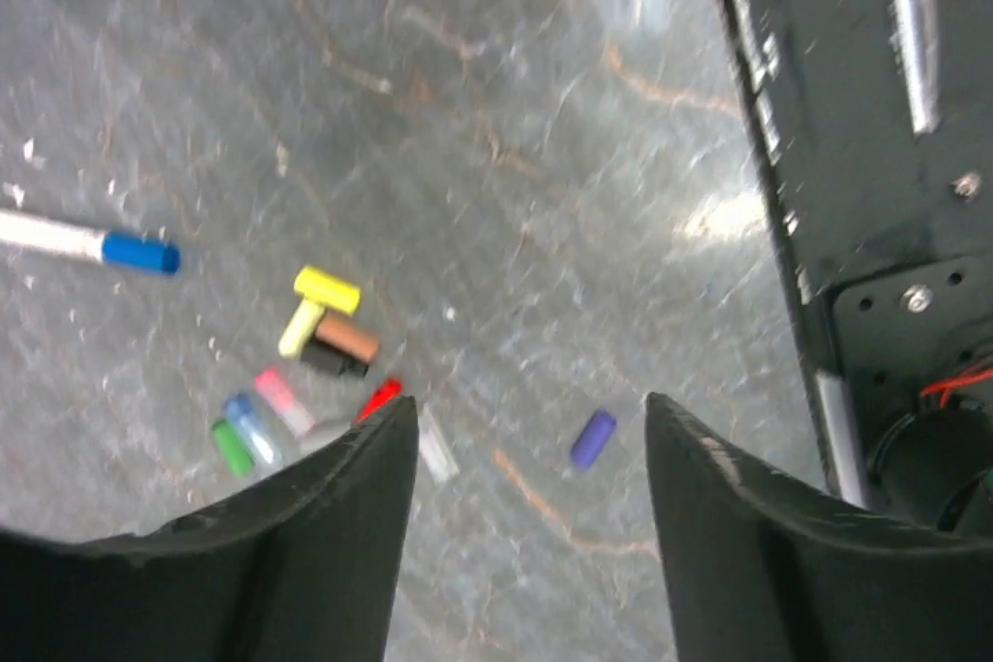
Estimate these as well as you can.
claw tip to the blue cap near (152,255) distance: 241 millimeters
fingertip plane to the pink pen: 102 millimeters
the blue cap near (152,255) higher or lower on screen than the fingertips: higher
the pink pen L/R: left
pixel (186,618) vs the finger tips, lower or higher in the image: lower
